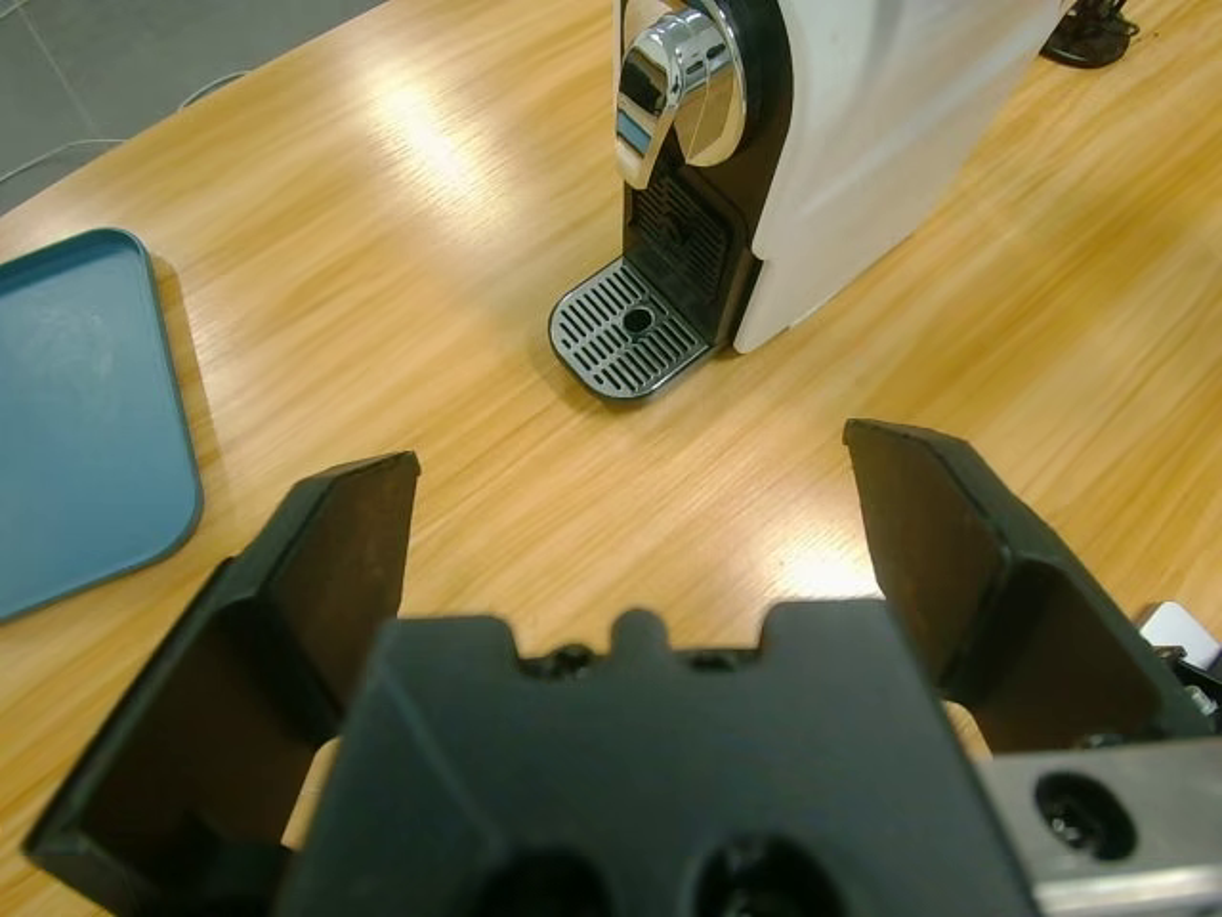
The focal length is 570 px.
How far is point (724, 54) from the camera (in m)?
0.191
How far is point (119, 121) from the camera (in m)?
1.310
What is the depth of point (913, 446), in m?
0.099
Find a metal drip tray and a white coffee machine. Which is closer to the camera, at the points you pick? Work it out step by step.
Metal drip tray: pixel (617, 333), depth ≈ 34.4 cm
White coffee machine: pixel (795, 132), depth ≈ 20.0 cm
Comparison: 20.0 < 34.4
Closer: white coffee machine
